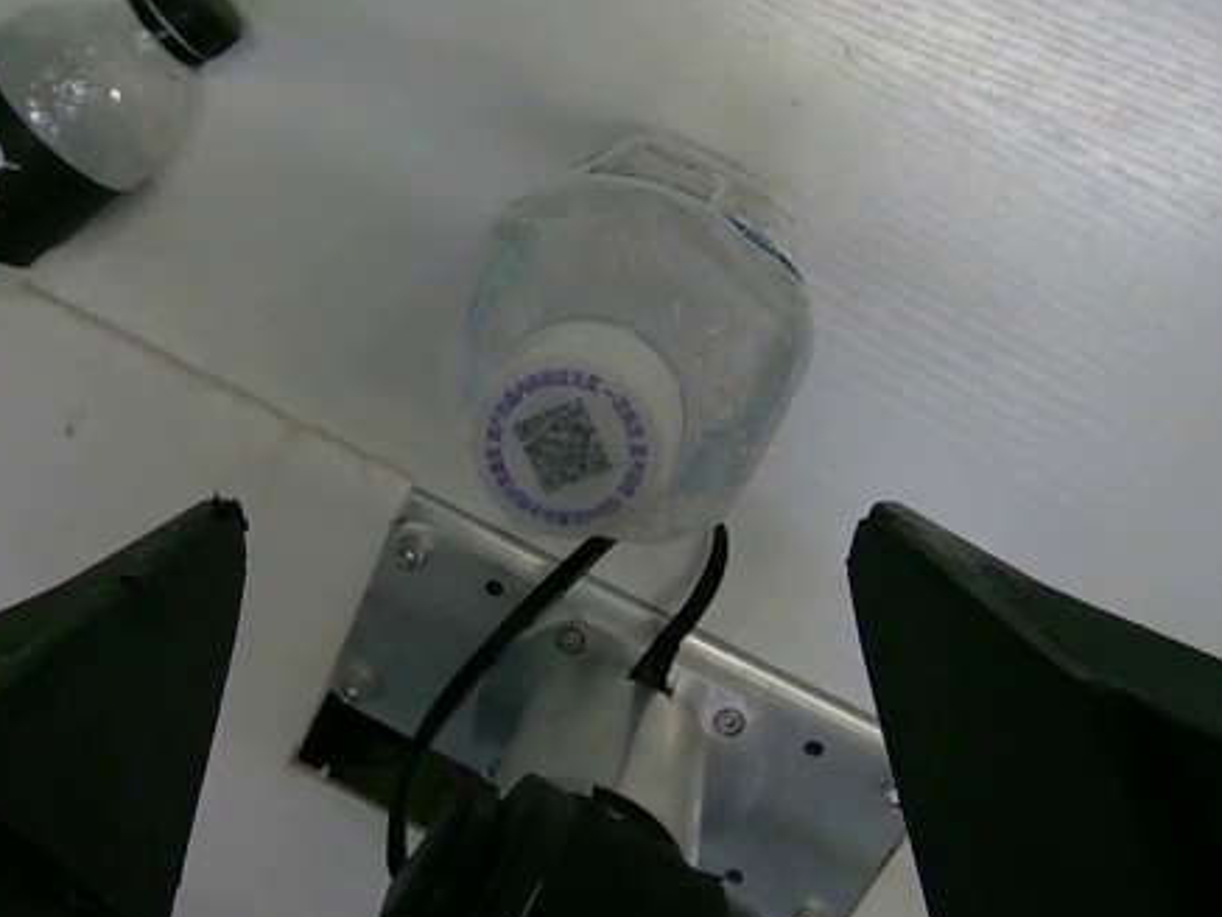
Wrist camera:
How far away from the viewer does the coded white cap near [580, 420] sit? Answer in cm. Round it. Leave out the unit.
16
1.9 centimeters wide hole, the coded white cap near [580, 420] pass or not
Nope.
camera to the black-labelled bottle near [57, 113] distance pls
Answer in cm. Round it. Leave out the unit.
32
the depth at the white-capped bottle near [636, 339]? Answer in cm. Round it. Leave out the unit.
17
